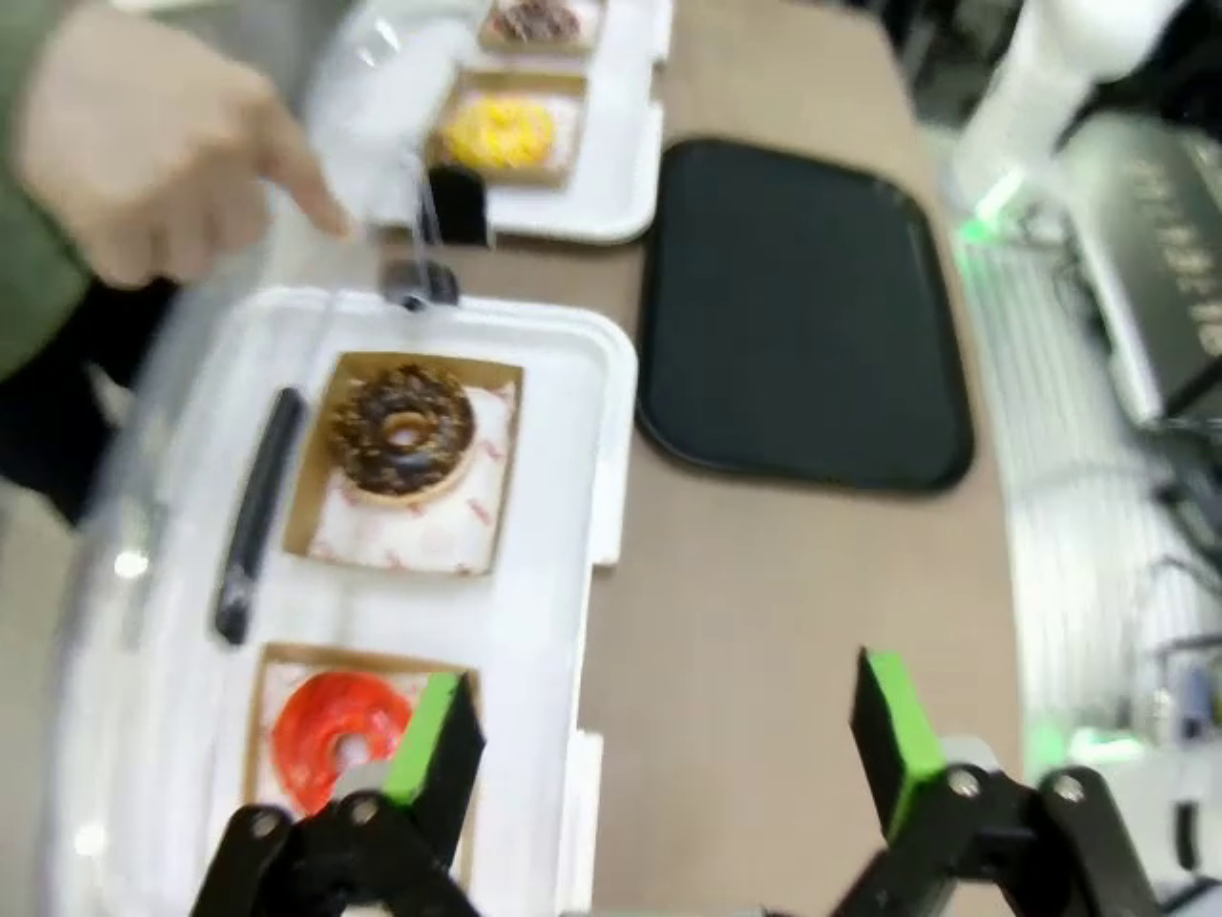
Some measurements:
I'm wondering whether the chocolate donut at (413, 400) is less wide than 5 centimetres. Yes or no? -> No.
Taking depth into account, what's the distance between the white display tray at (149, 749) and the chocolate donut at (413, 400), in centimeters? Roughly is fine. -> 29 centimetres.
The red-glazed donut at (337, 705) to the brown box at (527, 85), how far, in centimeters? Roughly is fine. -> 58 centimetres.
